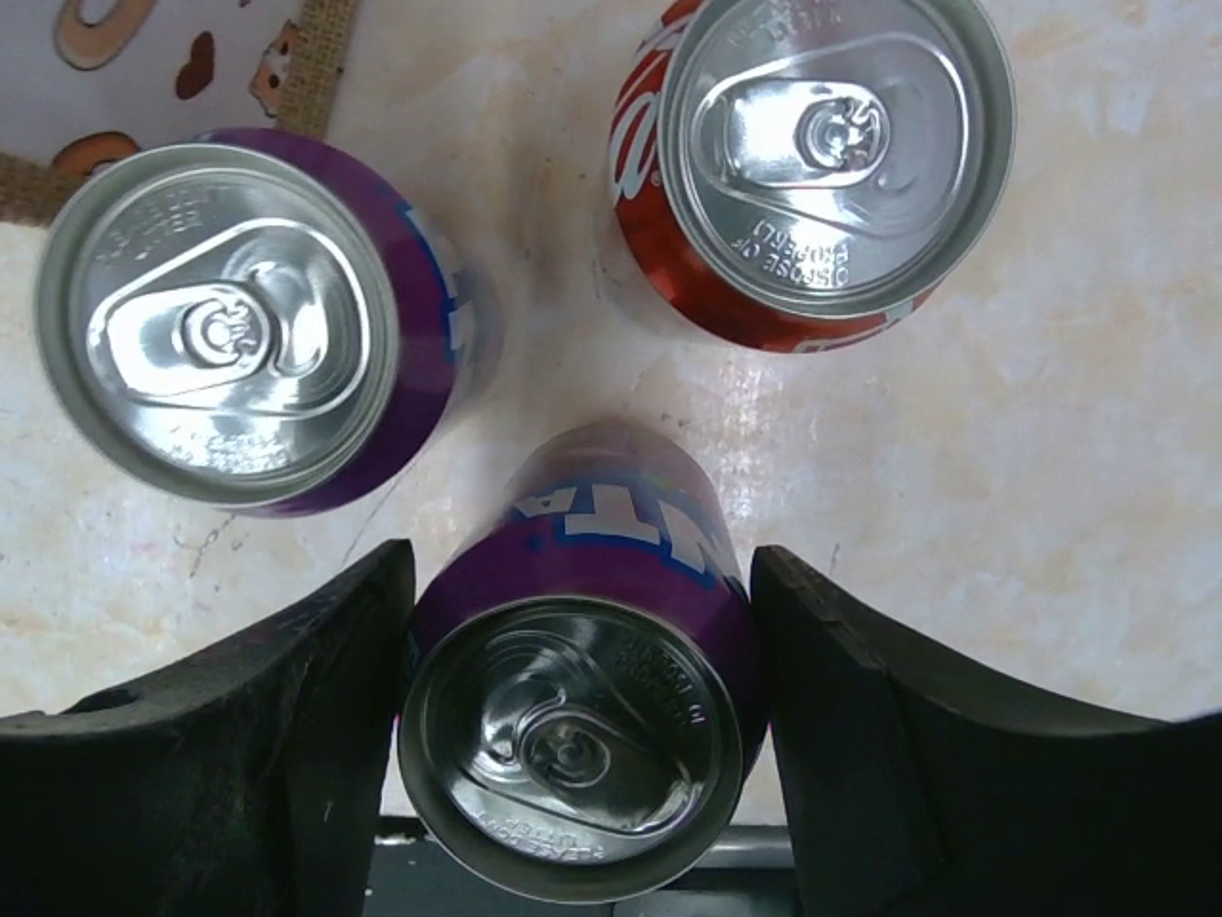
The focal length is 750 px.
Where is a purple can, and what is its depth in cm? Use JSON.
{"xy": [583, 725], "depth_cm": 11.4}
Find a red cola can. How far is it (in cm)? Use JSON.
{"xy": [812, 151], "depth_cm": 11.1}
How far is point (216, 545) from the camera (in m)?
0.23
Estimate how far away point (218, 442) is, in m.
0.12
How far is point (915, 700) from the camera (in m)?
0.08
